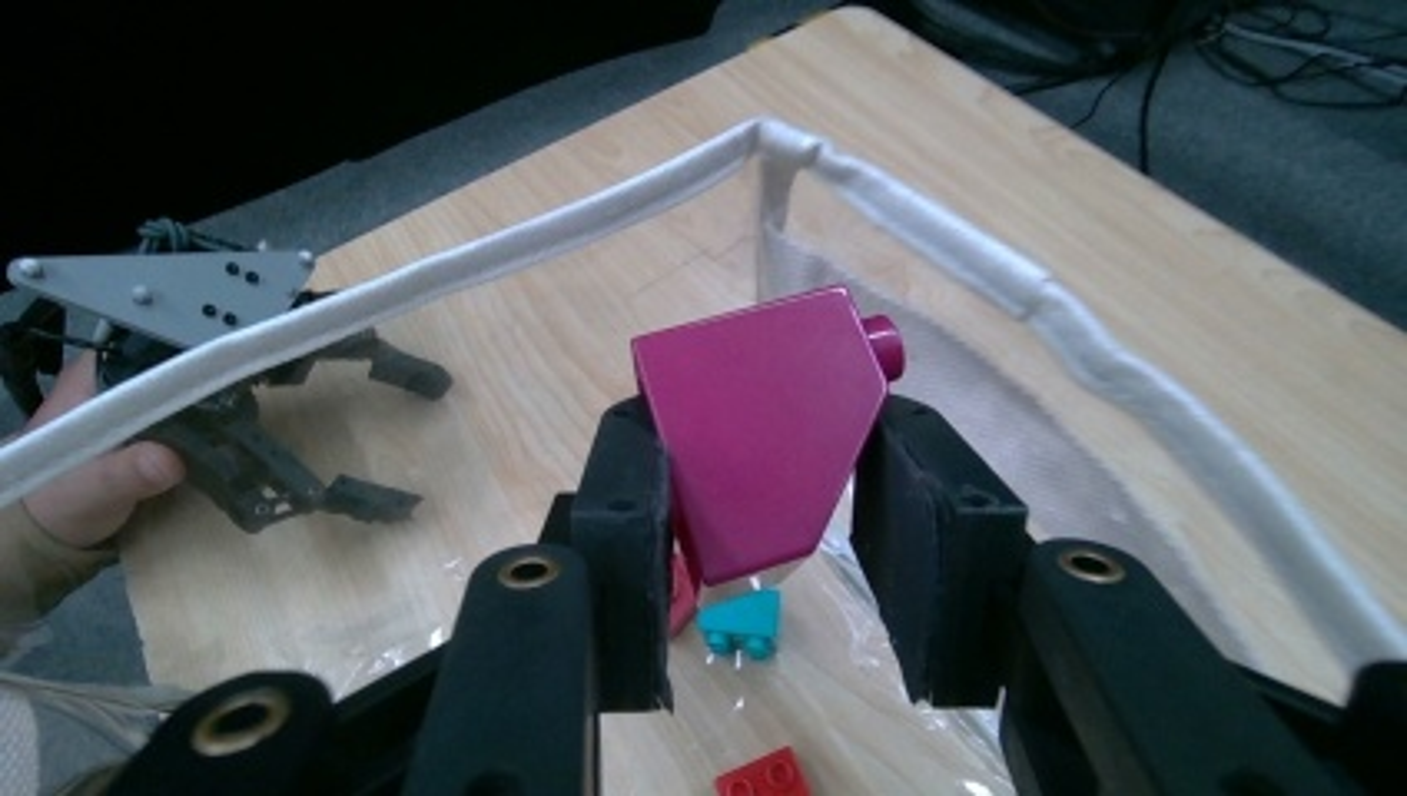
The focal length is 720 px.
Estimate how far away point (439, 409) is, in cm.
39.0
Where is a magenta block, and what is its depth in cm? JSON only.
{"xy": [758, 436], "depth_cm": 9.3}
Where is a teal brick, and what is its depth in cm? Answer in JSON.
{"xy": [741, 628], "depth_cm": 28.2}
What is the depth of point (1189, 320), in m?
0.388
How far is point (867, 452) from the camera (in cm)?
9.7
